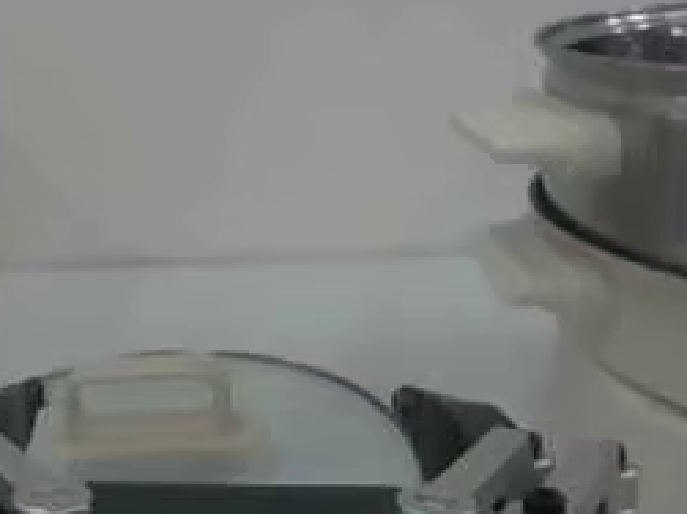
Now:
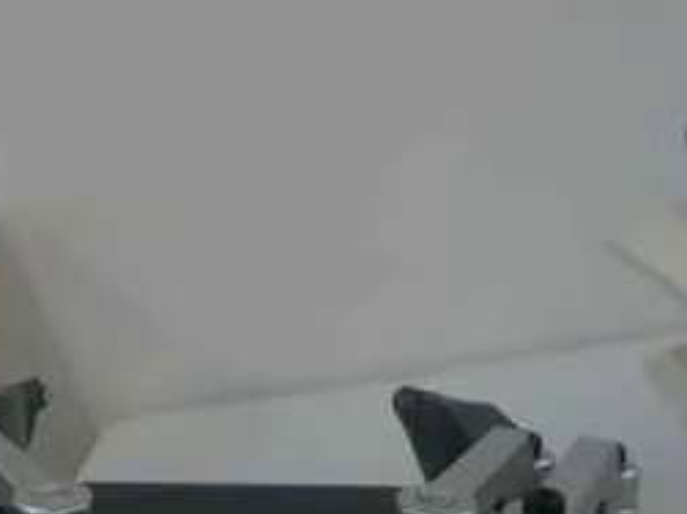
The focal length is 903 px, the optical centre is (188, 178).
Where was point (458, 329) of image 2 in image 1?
[326, 223]
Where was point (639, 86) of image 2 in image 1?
[523, 19]
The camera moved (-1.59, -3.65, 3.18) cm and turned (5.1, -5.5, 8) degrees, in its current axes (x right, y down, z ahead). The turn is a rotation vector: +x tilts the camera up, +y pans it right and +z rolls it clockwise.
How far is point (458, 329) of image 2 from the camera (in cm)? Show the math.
Match in image 1: (326, 223)
Lens distortion: small
Corrected for the turn = (326, 223) rotated by (-5.1, 5.5, -8) degrees = (428, 279)
Parallax in y = 279 - 329 = -50 px
Pixels from centre = 279 - 178 = 101 px
Depth = (focal length · move down - pixels from centre · move ahead) / parallax = (903 · (-3.65) - 101 · 3.18) / (-50) = (-3295.95 - 321.18) / (-50) = -3617.13 / (-50) = 72.3 cm
